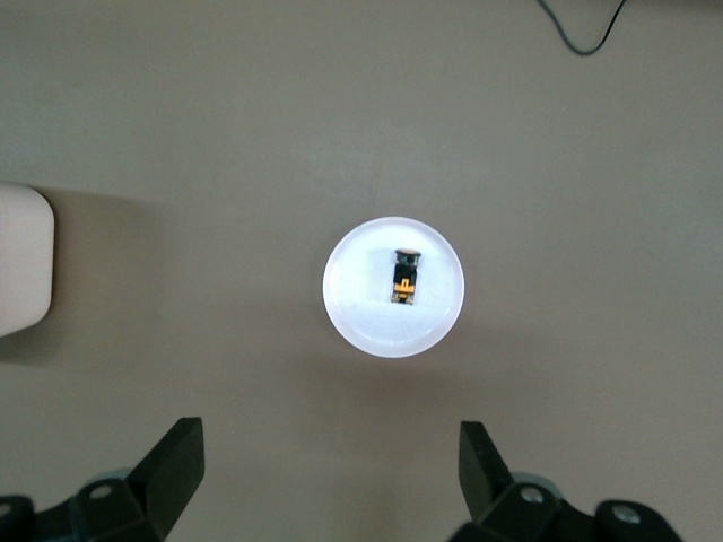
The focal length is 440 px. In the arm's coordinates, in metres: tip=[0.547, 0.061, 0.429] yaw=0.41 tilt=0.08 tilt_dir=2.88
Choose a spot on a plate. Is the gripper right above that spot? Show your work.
Plate: at (359, 306)
Going straight down, the gripper lands at: (373, 296)
Error right in the image ~ -0.019 m
Error up in the image ~ -0.014 m
Image right, in the arm's axes = (cos(yaw), sin(yaw)) = (cos(0.41), sin(0.41)) = (0.917, 0.399)
Image up, in the arm's axes = (-sin(yaw), cos(yaw)) = (-0.399, 0.917)
Move = error right * image right + error up * image up = -0.019 * (0.917, 0.399) + (-0.014) * (-0.399, 0.917) = (-0.012, -0.020) m
Target = tip + move = (0.547, 0.061) + (-0.012, -0.020) = (0.535, 0.041) m
Distance to move = sqrt((-0.012)**2 + (-0.020)**2) = 0.023 m
Lined up (within 0.02 m)? 0.023 >= 0.02, so no
